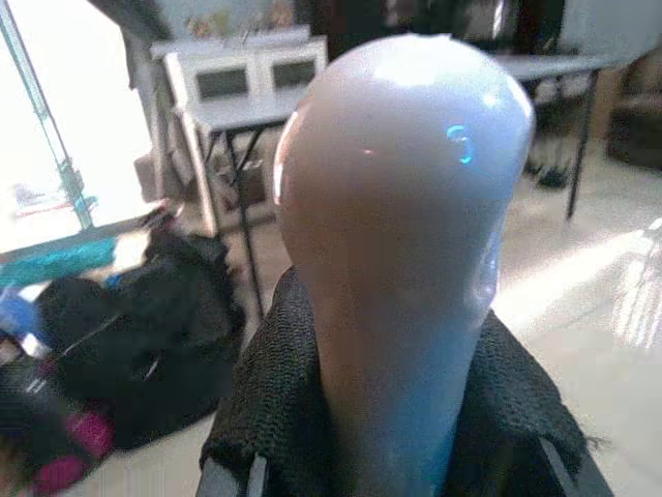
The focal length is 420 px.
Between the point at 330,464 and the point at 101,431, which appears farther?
the point at 101,431

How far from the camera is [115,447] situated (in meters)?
0.99

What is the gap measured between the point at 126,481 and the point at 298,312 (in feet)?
3.63

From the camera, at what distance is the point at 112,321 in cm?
94.7

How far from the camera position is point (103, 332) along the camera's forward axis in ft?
3.03

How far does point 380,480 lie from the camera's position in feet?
0.21

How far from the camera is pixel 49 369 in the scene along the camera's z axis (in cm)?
91.3

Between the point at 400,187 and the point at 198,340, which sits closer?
the point at 400,187

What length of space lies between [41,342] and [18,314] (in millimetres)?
112

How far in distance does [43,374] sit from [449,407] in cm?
109.0

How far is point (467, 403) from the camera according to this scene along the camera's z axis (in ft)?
0.20

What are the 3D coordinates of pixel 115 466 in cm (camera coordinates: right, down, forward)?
(-50.8, 50.5, 97.6)

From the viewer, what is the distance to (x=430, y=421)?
0.190ft

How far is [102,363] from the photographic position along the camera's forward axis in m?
0.89

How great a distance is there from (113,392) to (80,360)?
9.8 cm

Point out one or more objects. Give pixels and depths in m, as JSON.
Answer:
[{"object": "pale broom handle", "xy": [398, 228], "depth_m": 0.057}]

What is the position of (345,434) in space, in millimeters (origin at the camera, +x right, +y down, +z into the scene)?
(2, 27, 62)
